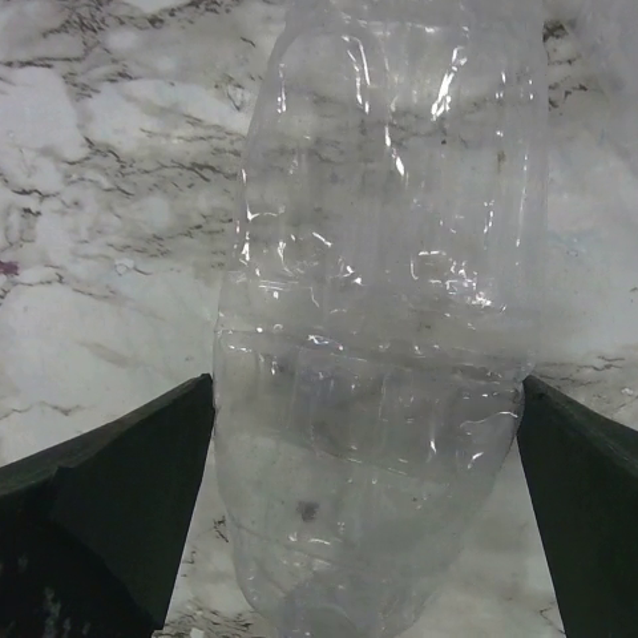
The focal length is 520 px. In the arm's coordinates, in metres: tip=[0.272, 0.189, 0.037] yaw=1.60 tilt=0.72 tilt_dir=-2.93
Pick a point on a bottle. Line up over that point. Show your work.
Bottle: at (375, 335)
Going straight down, the gripper lands at: (374, 372)
Gap right in the image ≈ 0.001 m
Gap up in the image ≈ 0.012 m
Image right, in the arm's axes = (cos(yaw), sin(yaw)) = (cos(1.60), sin(1.60)) = (-0.029, 1.000)
Image up, in the arm's axes = (-sin(yaw), cos(yaw)) = (-1.000, -0.029)
Move = gap right · image right + gap up · image up = 0.001 · (-0.029, 1.000) + 0.012 · (-1.000, -0.029) = (-0.012, 0.001) m
Goal = tip + move = (0.272, 0.189) + (-0.012, 0.001) = (0.260, 0.190) m
Distance to move = √((-0.012)² + 0.001²) = 0.012 m
Lined up already (within 0.02 m)? 0.012 < 0.02, so yes
